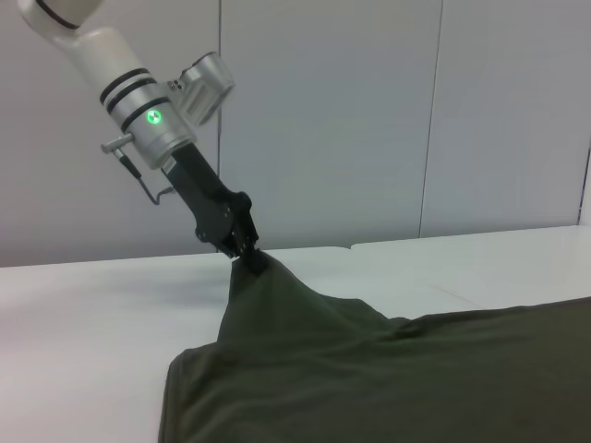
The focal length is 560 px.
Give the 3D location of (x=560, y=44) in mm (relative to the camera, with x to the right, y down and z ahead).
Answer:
(495, -340, 1075)

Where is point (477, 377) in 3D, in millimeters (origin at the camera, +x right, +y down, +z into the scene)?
(145, 127, 463)

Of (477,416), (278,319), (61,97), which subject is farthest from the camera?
(61,97)

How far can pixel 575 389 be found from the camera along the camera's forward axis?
0.45 meters

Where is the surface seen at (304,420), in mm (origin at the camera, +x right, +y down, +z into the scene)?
(3, 136, 386)

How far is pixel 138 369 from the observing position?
478 millimetres

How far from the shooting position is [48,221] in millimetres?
804

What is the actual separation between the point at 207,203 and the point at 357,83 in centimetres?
44.0

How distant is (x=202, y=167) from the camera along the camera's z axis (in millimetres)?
610

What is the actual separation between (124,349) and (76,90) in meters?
0.43

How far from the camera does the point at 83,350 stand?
508 millimetres

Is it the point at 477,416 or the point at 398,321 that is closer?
the point at 477,416

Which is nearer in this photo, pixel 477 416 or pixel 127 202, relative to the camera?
pixel 477 416

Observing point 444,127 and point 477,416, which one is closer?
point 477,416

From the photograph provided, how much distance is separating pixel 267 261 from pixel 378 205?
411 mm

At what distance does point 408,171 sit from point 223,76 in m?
0.47

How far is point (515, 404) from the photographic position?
0.42 m

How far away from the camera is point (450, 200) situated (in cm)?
106.6

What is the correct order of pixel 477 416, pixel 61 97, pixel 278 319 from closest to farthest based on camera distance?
pixel 477 416 → pixel 278 319 → pixel 61 97

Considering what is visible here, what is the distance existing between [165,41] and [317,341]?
52.2 centimetres

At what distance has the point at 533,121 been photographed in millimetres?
1094

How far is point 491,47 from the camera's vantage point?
102.0cm

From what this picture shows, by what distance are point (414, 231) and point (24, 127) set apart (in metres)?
0.67
